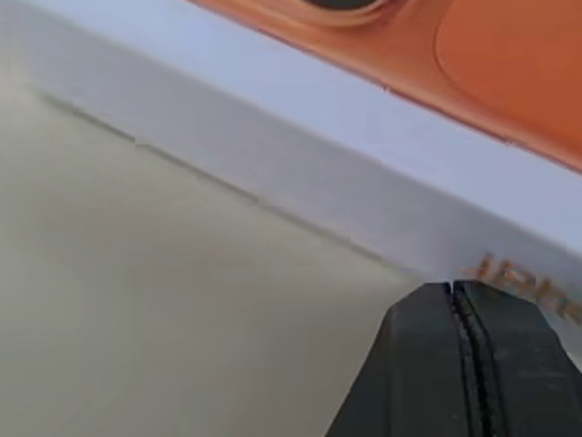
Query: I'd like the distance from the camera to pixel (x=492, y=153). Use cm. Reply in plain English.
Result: Pixel (x=492, y=153) lies at roughly 8.2 centimetres from the camera.
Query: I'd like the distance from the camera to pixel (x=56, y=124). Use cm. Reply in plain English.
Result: Pixel (x=56, y=124) lies at roughly 11.4 centimetres from the camera.
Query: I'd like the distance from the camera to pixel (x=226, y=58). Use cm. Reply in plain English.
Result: Pixel (x=226, y=58) lies at roughly 8.9 centimetres from the camera.
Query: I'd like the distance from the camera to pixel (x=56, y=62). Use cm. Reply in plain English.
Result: Pixel (x=56, y=62) lies at roughly 10.1 centimetres from the camera.
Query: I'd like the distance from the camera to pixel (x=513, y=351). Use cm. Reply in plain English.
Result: Pixel (x=513, y=351) lies at roughly 7.0 centimetres from the camera.
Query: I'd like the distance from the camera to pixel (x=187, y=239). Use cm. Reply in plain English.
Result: Pixel (x=187, y=239) lies at roughly 10.6 centimetres from the camera.
